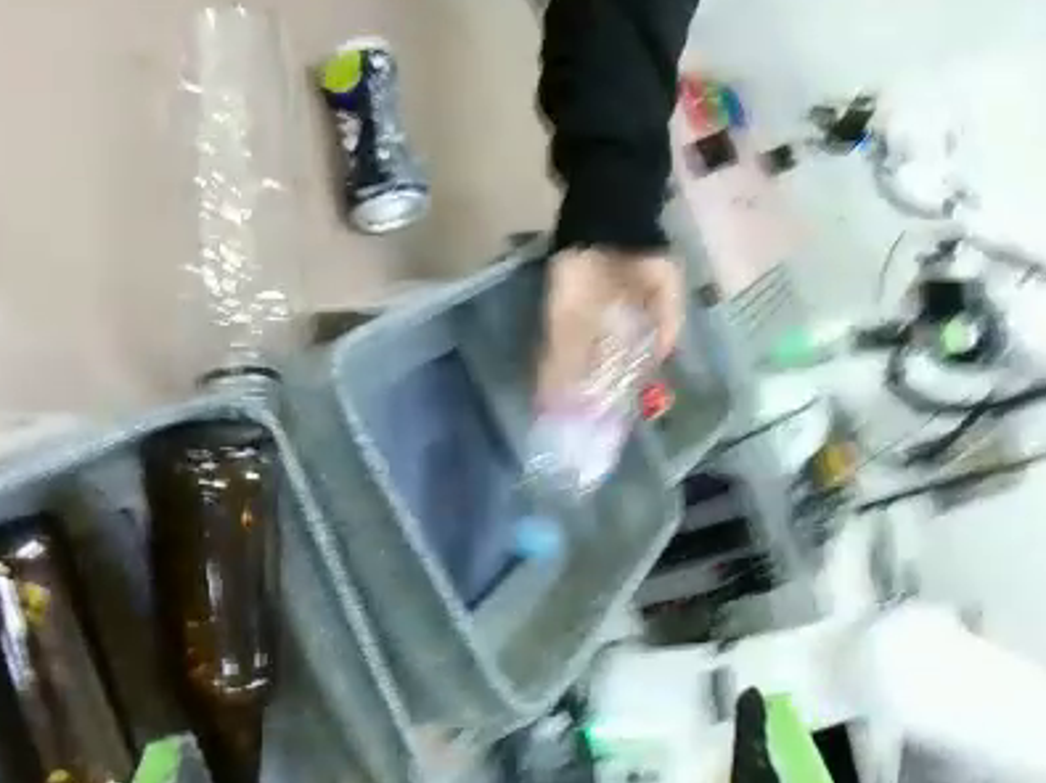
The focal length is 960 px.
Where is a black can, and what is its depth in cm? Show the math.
Pixel: (372, 136)
Endpoints: (337, 144), (404, 127)
Span in the image = √((404 − 337)² + (144 − 127)²) = 69 px
Actual span ≈ 4.8 cm
Distance = focal length × actual span / span in the image = 960 × 4.8 / 69 = 66.8 cm
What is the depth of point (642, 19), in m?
0.567
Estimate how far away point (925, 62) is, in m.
3.045
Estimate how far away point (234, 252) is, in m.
0.516
